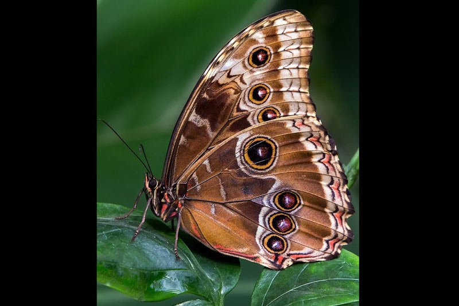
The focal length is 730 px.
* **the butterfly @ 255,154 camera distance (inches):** 9
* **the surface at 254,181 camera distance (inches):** 9
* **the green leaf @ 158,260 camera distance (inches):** 8
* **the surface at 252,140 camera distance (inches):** 9
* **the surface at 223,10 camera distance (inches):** 12
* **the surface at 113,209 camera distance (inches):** 9
